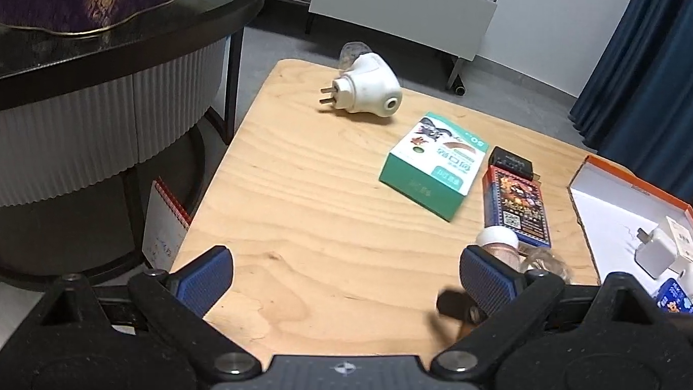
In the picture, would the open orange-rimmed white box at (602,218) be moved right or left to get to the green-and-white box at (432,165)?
Left.
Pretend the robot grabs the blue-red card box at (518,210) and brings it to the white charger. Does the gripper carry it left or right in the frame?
Right.
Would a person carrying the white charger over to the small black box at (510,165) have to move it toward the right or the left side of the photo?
Left.
